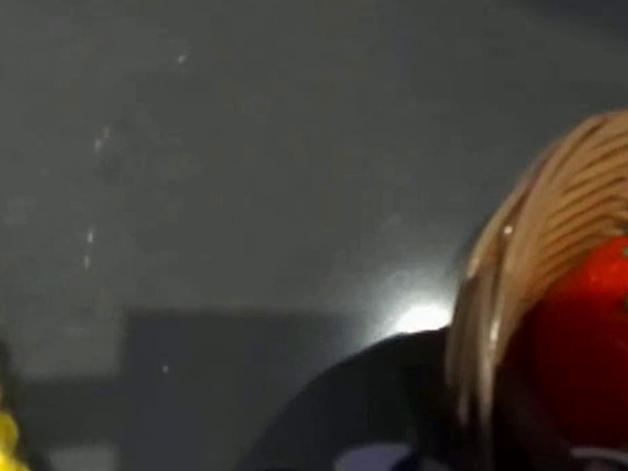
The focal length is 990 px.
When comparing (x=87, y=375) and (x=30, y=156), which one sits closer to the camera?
(x=87, y=375)

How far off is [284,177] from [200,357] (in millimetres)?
57

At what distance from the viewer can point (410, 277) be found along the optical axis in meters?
0.267

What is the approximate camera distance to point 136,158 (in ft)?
0.867

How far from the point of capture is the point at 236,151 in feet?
0.890

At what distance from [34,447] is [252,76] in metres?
0.118

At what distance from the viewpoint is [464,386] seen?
0.542 ft

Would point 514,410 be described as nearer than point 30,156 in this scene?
Yes

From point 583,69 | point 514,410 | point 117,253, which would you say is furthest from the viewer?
point 583,69

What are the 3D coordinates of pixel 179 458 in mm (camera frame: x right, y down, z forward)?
(-32, 53, 234)

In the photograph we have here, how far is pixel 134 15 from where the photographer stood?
28.1cm

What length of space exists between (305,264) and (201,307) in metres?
0.031

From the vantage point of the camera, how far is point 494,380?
0.162 meters

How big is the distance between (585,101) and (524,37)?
27 millimetres

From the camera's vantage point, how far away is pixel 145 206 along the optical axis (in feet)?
0.850

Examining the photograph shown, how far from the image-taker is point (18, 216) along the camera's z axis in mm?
250

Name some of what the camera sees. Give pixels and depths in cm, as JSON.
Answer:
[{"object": "strawberry", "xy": [613, 360], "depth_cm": 20.4}, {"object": "counter", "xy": [235, 46], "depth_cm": 28.4}]

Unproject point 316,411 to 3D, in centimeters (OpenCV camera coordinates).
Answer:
(0.1, 4.4, 24.7)
